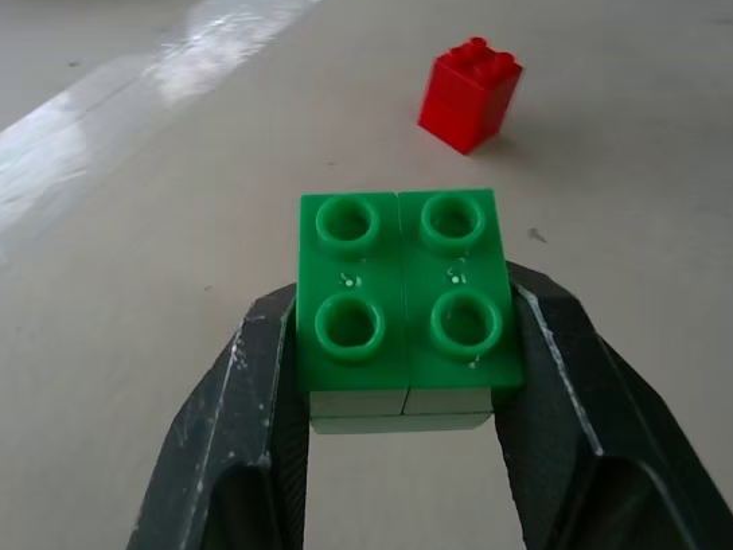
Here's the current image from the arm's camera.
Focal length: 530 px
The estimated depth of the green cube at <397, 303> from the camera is 82 mm.
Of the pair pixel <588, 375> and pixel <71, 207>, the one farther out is pixel <71, 207>.
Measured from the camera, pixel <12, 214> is 201 mm away.
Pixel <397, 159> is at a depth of 242 mm.
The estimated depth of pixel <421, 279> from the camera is 84 mm.
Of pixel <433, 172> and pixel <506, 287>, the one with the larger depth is pixel <433, 172>.
